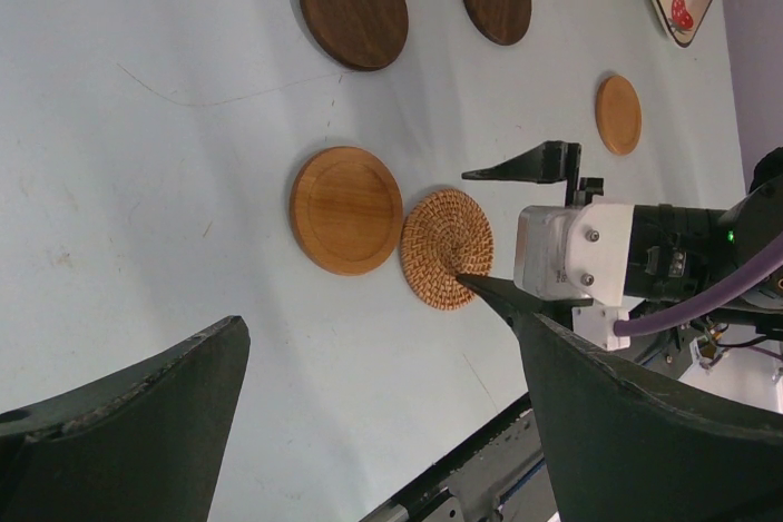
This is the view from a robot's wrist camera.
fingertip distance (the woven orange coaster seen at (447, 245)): 25.0 centimetres
